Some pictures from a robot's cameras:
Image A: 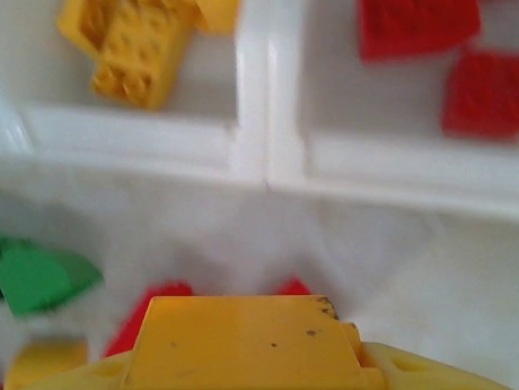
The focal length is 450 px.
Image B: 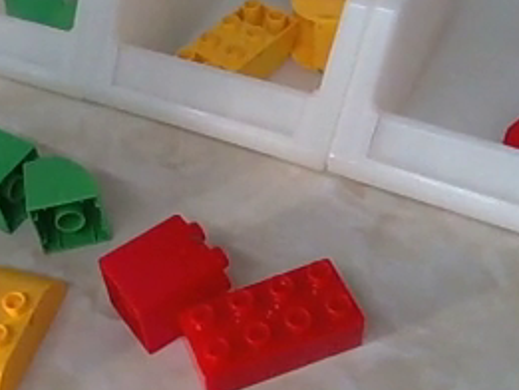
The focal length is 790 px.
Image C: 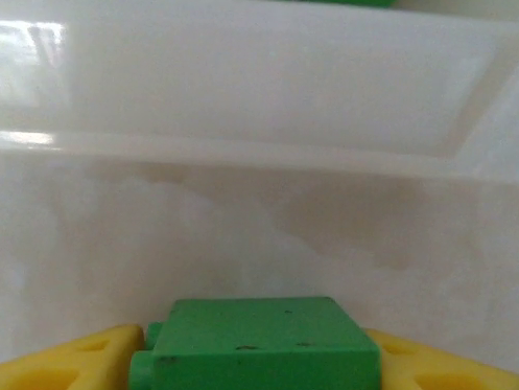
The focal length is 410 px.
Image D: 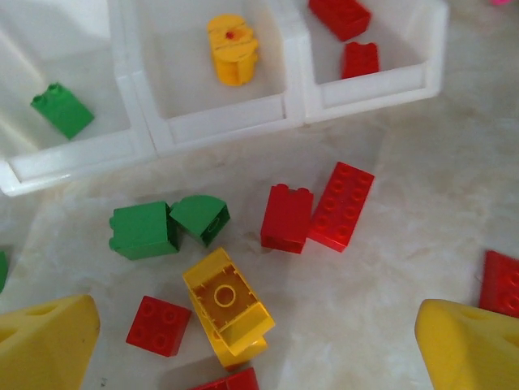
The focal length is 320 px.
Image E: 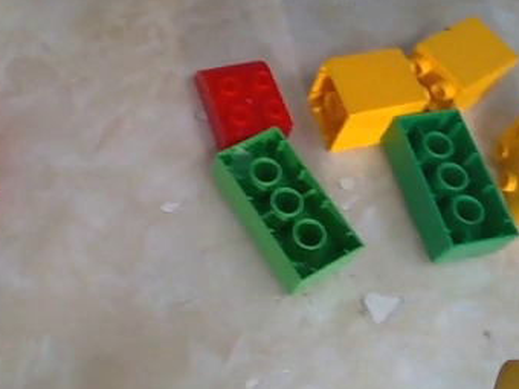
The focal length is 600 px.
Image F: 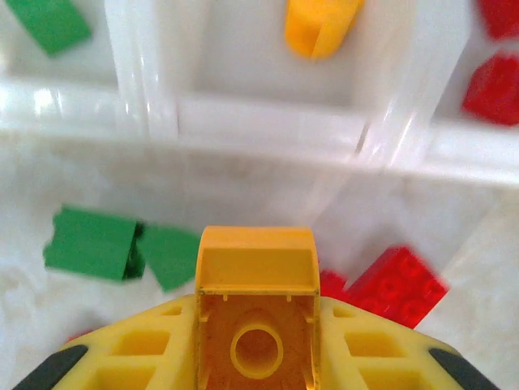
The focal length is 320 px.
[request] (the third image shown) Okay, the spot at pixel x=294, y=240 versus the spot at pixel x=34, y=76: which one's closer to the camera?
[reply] The spot at pixel x=34, y=76
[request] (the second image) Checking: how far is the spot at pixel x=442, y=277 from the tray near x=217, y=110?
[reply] 116 millimetres
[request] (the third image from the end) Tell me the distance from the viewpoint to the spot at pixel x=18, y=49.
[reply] 292 millimetres
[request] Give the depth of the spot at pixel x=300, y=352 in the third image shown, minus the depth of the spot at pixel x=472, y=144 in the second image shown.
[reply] -246 millimetres
